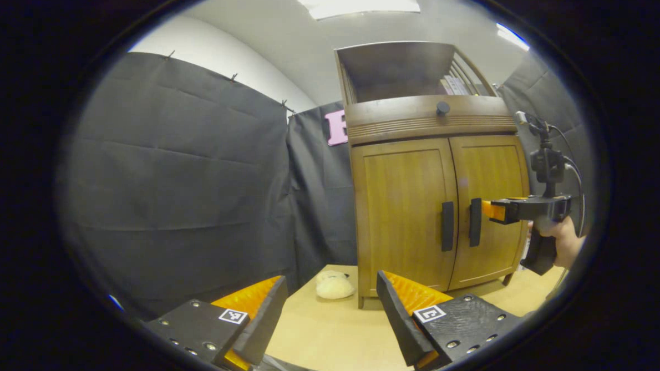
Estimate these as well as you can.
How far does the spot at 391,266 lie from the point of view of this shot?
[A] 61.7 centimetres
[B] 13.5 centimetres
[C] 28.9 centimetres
[C]
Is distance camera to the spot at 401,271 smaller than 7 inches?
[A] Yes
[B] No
[B]
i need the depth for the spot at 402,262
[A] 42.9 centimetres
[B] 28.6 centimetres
[B]
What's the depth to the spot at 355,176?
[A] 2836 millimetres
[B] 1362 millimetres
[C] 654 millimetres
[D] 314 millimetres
[D]
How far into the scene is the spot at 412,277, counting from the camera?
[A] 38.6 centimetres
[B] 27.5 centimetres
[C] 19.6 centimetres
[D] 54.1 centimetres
[B]
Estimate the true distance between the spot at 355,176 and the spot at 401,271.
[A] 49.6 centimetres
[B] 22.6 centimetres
[B]
